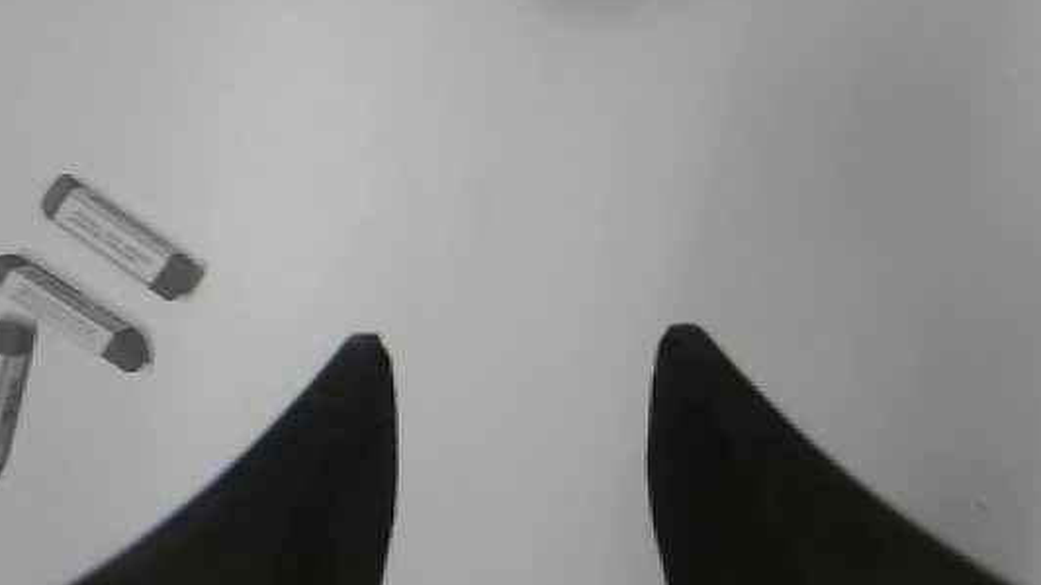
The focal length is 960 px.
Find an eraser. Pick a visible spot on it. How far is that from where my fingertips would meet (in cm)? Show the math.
Where the fingertips would meet: at (526, 405), depth: about 12.1 cm
Eraser: at (73, 206), depth: about 35.7 cm
Forward = object depth - fingertip depth = 35.7 - 12.1 = 23.6 cm
Right of the fingertips: about -17.0 cm
Down from the fingertips: about -2.5 cm
Total distance = sqrt(forward^2 + right^2 + down^2) = sqrt(23.6^2 + (-17.0)^2 + (-2.5)^2) = 29.2 cm
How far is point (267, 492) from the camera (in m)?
0.083
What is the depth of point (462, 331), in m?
0.371
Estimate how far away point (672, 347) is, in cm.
11.1
